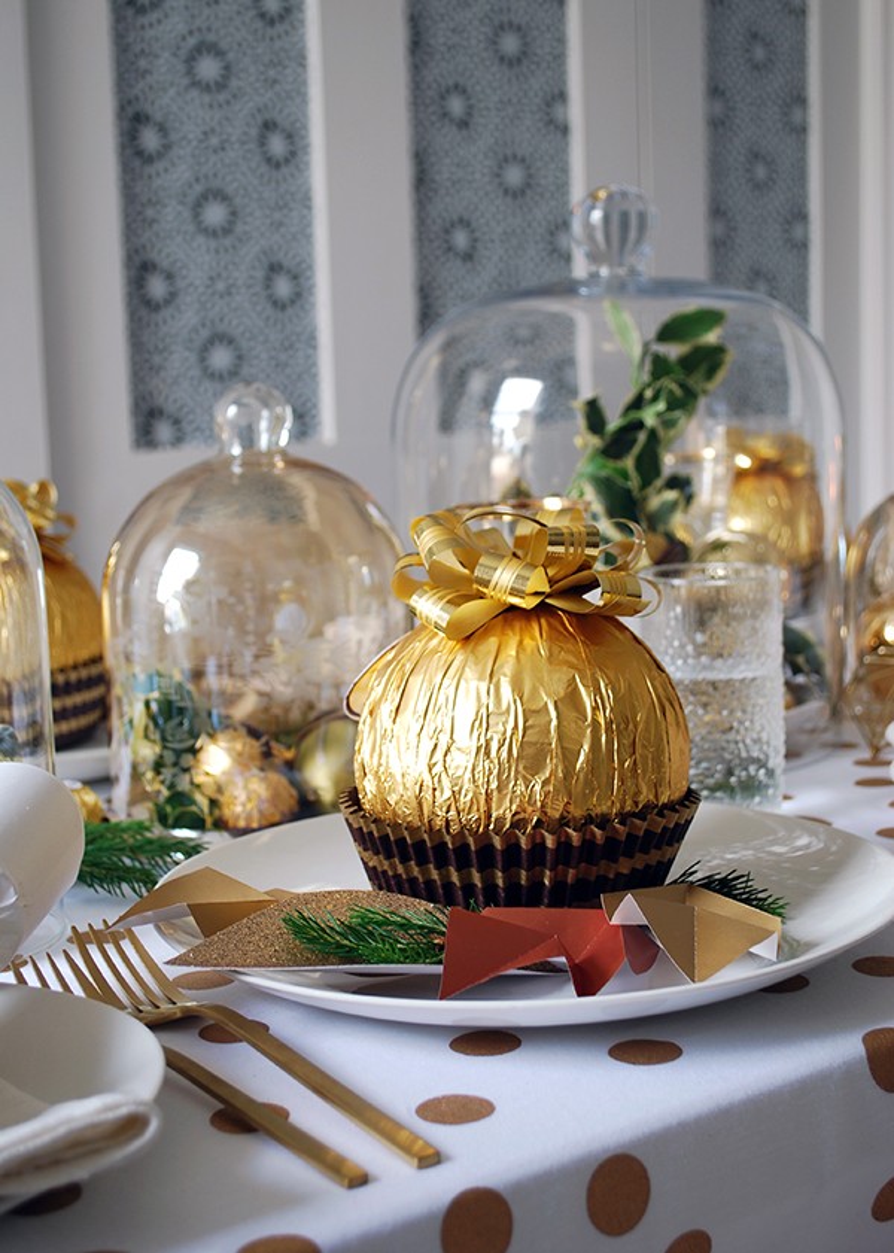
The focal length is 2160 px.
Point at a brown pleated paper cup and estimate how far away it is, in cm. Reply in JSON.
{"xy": [522, 857], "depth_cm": 70.2}
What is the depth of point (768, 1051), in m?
0.628
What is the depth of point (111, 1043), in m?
0.593
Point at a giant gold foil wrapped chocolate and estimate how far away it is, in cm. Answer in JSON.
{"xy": [519, 721], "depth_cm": 70.4}
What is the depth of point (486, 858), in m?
0.706
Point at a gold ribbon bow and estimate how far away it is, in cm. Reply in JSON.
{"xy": [514, 568], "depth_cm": 72.1}
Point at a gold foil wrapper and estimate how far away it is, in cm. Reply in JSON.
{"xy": [519, 727], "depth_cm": 70.3}
